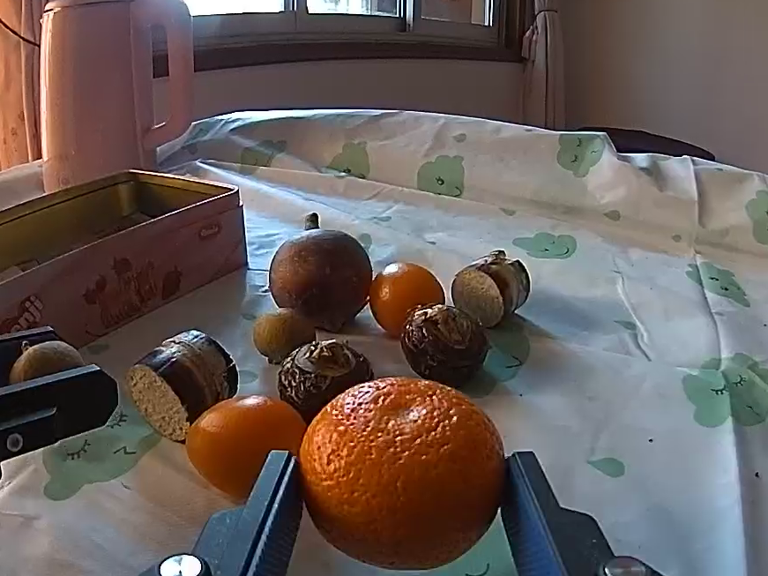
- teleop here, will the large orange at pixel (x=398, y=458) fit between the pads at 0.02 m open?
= no
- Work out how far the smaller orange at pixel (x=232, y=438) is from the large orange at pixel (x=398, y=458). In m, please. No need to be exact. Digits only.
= 0.07
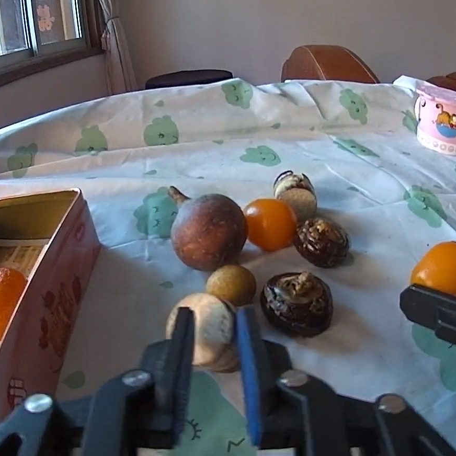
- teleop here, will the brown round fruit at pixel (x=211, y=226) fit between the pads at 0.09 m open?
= yes
